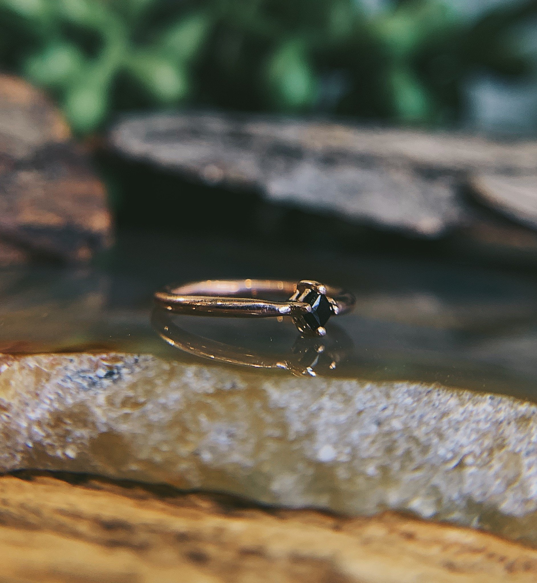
### how about the black gemstone located at (315, 313), is it farther than 4 centimetres from the camera
Answer yes or no.
yes

### The gold ring located at (250, 305) from the black gemstone located at (315, 313), distance in cm?
0.7 centimetres

### How far back from the lens is the gold ring located at (250, 305) in cm?
7.3 centimetres

